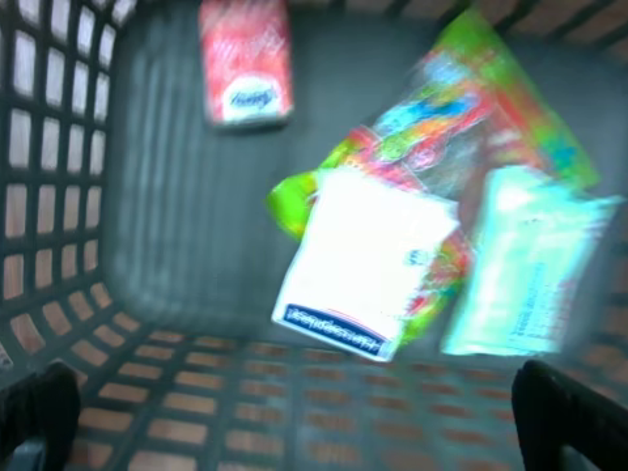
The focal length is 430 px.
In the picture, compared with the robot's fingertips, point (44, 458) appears lower.
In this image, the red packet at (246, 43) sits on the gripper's left.
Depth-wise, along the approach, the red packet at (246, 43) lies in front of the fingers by 0.214 m.
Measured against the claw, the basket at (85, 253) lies left.
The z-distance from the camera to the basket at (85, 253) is 0.270 m.
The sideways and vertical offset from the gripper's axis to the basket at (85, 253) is 0.135 m to the left and 0.056 m down.
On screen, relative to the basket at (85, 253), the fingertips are lower.
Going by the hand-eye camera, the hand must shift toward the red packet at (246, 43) up.
